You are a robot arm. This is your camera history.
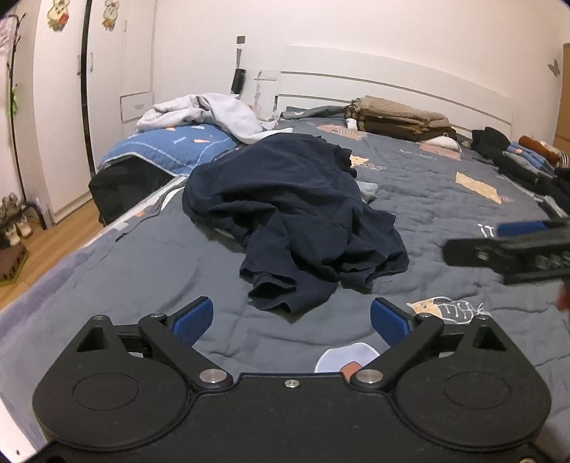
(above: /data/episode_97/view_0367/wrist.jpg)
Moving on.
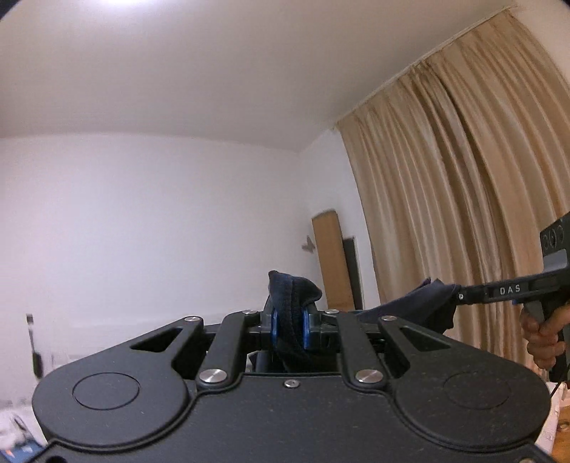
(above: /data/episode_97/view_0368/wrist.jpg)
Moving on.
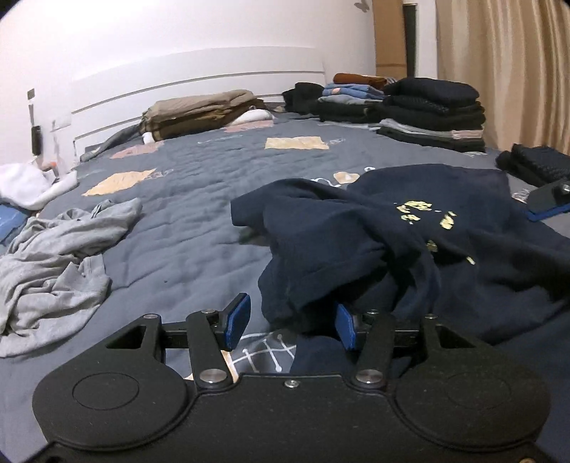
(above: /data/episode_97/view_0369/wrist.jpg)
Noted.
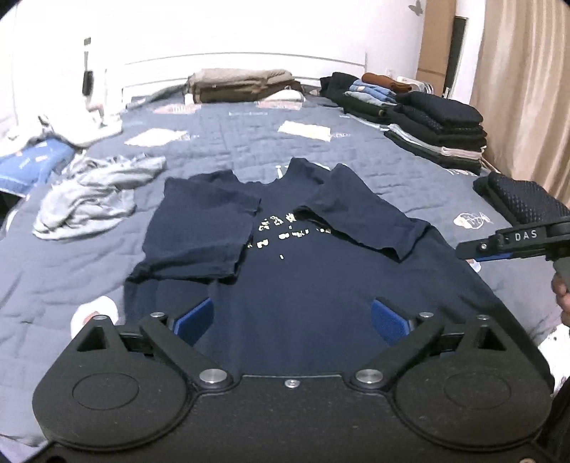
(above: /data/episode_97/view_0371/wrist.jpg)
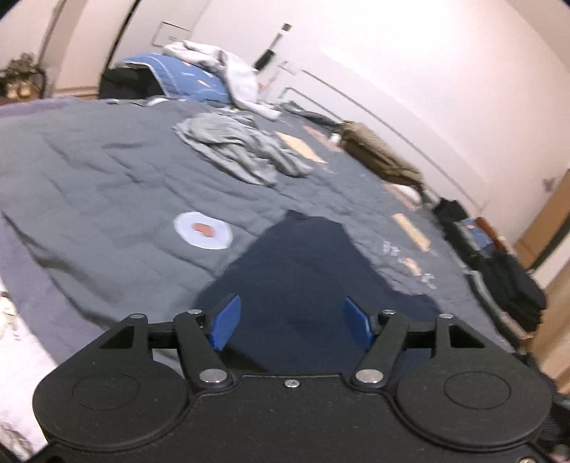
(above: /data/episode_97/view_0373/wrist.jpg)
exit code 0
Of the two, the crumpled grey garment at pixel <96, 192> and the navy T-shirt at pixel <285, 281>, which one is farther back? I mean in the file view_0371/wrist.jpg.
The crumpled grey garment.
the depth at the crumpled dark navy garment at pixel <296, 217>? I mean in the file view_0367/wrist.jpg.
12.8 inches.
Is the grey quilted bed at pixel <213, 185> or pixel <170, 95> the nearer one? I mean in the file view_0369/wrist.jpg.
The grey quilted bed at pixel <213, 185>.
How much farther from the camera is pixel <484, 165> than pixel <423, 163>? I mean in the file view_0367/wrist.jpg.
9.2 inches.
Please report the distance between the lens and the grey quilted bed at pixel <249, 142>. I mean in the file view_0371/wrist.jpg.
30.5 inches.
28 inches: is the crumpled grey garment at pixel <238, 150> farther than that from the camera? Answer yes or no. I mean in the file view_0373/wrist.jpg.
No.
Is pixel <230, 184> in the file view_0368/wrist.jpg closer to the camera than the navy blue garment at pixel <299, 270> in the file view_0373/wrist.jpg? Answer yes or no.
No.
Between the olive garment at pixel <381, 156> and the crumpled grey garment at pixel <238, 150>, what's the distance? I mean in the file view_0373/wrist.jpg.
48.7 inches.
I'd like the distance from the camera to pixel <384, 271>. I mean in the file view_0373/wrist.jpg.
20.9 inches.
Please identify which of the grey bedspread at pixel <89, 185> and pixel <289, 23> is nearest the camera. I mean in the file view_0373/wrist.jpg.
The grey bedspread at pixel <89, 185>.
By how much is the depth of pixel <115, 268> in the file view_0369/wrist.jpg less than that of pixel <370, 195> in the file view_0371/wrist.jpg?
9.6 inches.
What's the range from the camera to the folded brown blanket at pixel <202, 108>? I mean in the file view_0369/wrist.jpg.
46.1 inches.
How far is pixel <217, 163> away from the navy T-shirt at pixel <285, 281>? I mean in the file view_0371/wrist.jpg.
16.4 inches.
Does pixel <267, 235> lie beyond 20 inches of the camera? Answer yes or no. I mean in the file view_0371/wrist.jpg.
No.
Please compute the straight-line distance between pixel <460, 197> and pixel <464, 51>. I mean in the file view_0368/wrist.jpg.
41.6 inches.
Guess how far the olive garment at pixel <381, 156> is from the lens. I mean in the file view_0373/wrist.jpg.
58.8 inches.
